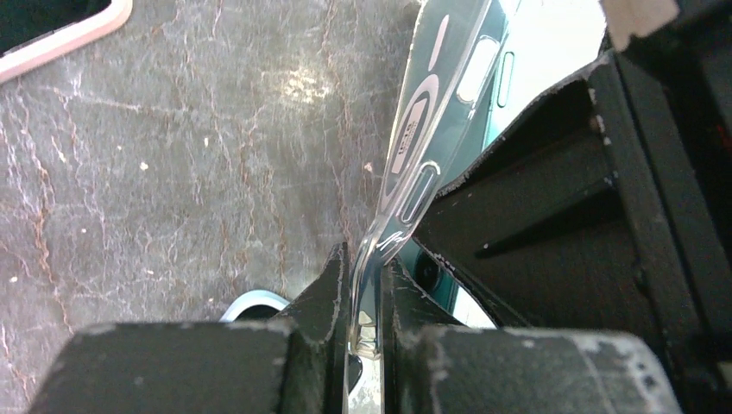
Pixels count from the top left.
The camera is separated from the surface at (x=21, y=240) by fourteen centimetres.
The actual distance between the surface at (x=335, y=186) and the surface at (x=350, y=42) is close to seven centimetres.
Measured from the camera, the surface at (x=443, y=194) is twelve centimetres away.
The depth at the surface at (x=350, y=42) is seventeen centimetres.
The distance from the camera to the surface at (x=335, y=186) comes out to eighteen centimetres.
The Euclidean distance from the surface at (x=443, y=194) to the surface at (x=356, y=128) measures eight centimetres.
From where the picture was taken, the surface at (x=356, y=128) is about eighteen centimetres away.
